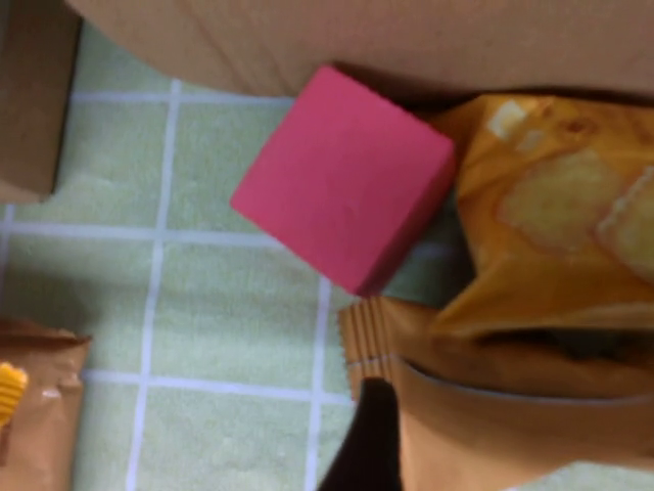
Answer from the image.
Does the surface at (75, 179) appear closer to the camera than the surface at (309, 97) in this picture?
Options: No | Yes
No
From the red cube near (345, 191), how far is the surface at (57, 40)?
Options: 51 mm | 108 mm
108 mm
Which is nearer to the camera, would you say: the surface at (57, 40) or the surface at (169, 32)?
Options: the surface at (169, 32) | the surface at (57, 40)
the surface at (169, 32)
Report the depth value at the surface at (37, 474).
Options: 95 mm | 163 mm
163 mm
